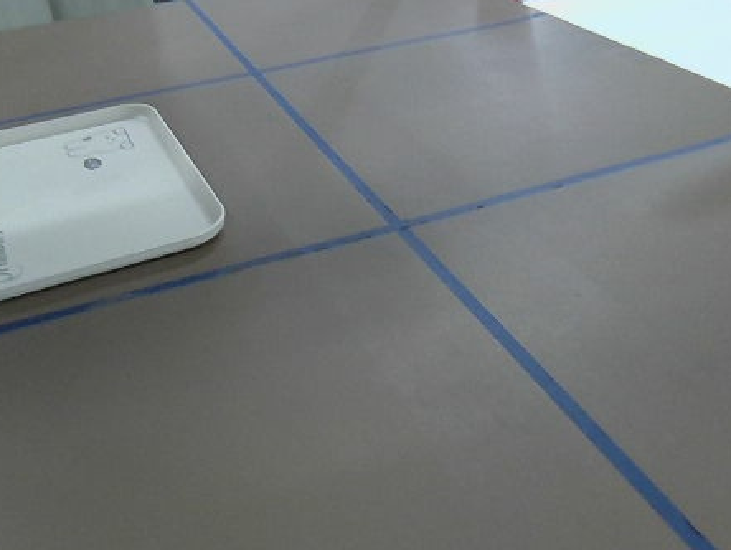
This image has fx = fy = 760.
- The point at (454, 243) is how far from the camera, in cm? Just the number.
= 56.0
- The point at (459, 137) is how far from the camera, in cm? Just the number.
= 71.3
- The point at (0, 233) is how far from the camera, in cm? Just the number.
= 60.4
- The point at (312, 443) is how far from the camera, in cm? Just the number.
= 40.2
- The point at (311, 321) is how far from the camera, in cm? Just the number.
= 49.0
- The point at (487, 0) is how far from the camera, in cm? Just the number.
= 108.6
